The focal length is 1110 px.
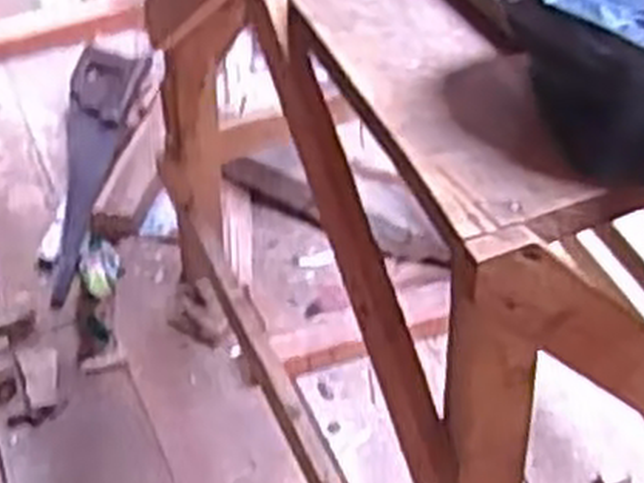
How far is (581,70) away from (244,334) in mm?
590

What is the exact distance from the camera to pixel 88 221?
1535 millimetres

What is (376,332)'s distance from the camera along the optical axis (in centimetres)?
74.3

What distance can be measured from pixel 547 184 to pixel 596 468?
65.8cm

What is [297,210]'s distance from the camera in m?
1.524

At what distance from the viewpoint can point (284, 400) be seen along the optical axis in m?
1.071

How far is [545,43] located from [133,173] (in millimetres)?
1004

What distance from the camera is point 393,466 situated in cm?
122.8

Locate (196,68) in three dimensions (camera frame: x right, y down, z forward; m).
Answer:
(-0.133, -0.184, 1.215)

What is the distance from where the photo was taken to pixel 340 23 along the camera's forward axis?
0.747 metres

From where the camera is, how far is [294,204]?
152.0 cm

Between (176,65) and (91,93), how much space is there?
494mm

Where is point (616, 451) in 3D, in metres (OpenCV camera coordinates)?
(0.327, 0.233, 1.200)

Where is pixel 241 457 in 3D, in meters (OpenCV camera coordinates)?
(-0.091, 0.247, 1.260)

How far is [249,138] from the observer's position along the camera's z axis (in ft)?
4.448

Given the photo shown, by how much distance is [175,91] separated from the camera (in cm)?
121.9
